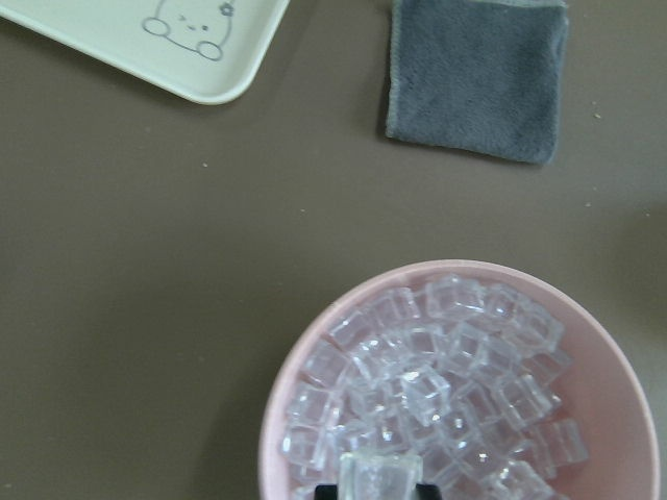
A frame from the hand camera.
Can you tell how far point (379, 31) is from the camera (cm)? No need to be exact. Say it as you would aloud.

Thirty-six centimetres.

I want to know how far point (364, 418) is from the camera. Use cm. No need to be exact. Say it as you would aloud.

Twenty-eight centimetres.

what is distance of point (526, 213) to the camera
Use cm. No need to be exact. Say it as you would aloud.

Thirty-five centimetres.

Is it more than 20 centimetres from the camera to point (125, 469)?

Yes.

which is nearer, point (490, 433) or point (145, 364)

Point (490, 433).

